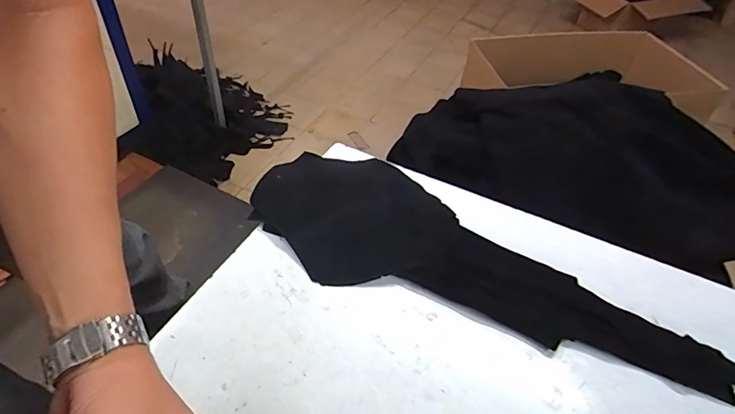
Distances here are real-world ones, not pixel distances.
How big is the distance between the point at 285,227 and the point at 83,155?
0.816ft

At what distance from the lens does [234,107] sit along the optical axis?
1.888m

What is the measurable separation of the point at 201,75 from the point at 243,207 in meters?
0.995

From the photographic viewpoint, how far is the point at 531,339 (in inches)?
17.52

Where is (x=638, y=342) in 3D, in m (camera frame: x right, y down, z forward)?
(0.258, 0.129, 0.449)

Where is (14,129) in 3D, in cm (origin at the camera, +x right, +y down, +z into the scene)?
(-20.8, -4.5, 25.3)

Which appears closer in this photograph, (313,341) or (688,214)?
(313,341)

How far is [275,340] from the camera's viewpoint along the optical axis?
426mm

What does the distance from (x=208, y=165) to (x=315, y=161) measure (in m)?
1.191

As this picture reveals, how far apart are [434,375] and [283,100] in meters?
1.742

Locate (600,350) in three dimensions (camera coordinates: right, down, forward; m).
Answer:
(0.219, 0.135, 0.443)

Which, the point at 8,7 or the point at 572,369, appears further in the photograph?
the point at 572,369

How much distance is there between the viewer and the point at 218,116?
1730 millimetres

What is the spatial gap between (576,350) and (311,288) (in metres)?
0.260

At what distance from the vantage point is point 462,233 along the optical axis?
50.8cm

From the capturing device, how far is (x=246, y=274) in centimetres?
46.3

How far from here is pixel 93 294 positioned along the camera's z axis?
10.18 inches

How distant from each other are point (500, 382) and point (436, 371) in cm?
6.0

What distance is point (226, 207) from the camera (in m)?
1.310

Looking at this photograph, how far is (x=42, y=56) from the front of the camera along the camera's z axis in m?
0.260

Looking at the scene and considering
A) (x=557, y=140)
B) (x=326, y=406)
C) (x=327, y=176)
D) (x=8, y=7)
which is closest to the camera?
(x=8, y=7)

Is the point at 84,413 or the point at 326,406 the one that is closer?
the point at 84,413

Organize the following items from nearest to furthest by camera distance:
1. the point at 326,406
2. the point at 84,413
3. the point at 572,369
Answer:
the point at 84,413 < the point at 326,406 < the point at 572,369
